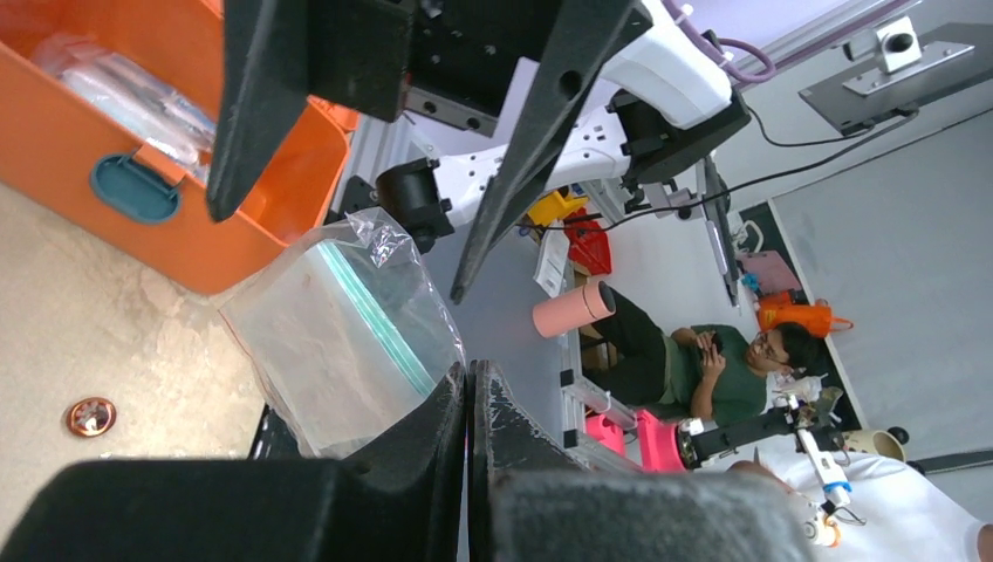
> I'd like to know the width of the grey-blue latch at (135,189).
It measures about 3.2 cm.
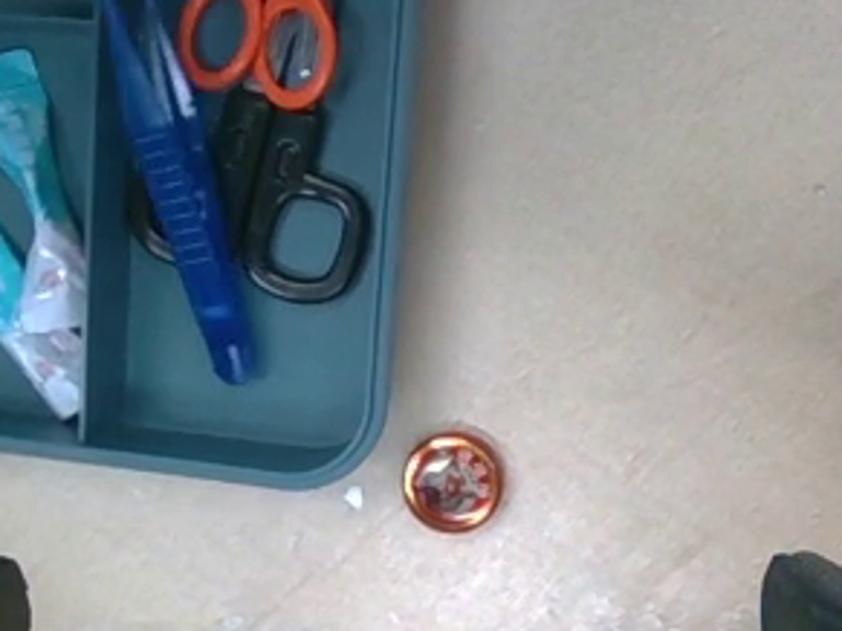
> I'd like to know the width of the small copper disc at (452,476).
It measures about 2.6 cm.
